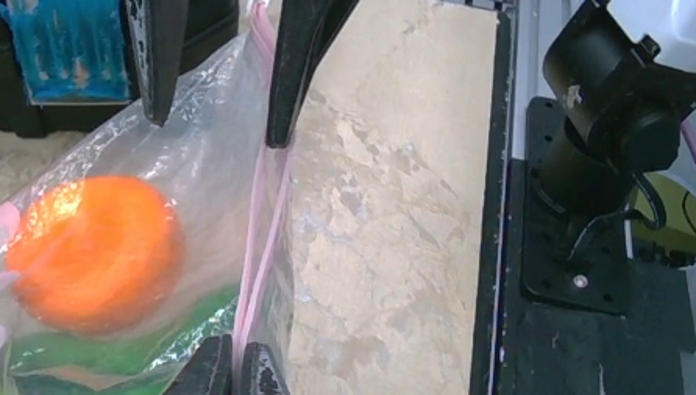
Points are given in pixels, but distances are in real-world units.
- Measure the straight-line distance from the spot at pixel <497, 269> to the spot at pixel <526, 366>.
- 74 millimetres
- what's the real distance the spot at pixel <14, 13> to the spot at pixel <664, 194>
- 457 millimetres
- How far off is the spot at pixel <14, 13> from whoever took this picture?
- 381 millimetres
